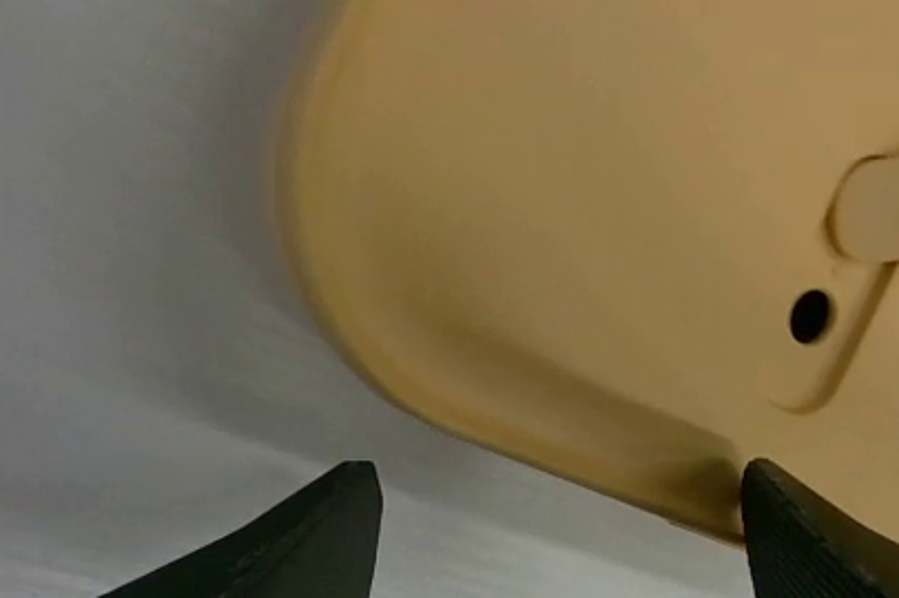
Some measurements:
- Project the fingertip-to-plain orange oblong lid vector onto the approach axis: how long is it? [cm]
- 2.5 cm
- Is the gripper lined up with the plain orange oblong lid to within 3 cm? (Y/N)
- N
